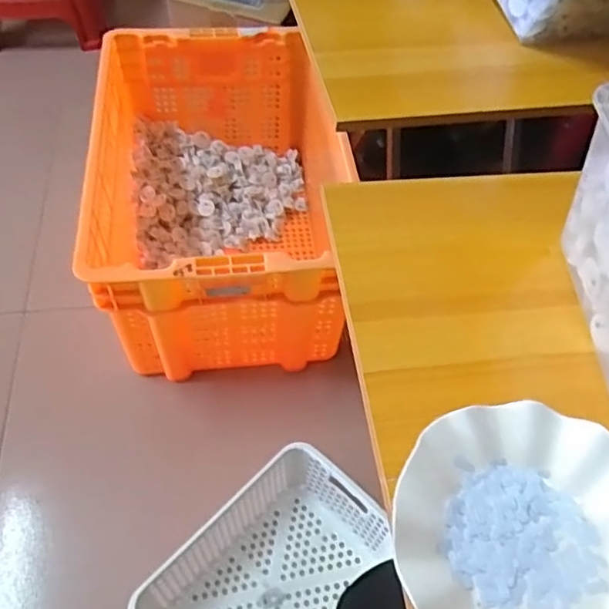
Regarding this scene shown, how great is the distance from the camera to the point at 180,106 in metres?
1.19

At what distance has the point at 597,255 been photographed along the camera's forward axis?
459 millimetres

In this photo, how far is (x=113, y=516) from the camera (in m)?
0.95

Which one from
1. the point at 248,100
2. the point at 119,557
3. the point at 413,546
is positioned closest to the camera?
the point at 413,546

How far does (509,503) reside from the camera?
392mm

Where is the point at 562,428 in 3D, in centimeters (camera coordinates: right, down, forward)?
(18.0, 8.7, 41.4)

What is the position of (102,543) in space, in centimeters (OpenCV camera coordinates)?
(-31.9, 37.8, 93.6)

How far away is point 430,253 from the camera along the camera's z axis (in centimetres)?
54.6

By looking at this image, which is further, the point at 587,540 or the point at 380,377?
the point at 380,377

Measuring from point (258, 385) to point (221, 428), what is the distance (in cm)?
9.7

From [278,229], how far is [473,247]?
0.68 meters

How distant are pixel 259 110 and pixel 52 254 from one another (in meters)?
0.50

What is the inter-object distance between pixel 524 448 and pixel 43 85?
4.991 ft

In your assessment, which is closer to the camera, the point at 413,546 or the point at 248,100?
the point at 413,546

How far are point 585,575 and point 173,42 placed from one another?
40.73 inches

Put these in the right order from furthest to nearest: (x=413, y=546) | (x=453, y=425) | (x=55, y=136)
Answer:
1. (x=55, y=136)
2. (x=453, y=425)
3. (x=413, y=546)

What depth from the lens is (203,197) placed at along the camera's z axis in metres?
1.18

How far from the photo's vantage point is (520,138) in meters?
1.02

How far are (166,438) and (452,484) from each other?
0.70m

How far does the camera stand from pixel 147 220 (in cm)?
113.2

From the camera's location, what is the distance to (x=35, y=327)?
93.8 centimetres

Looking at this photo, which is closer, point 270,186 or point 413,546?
point 413,546

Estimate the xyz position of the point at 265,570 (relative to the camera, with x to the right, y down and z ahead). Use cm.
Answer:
(-5.5, 37.4, 83.4)
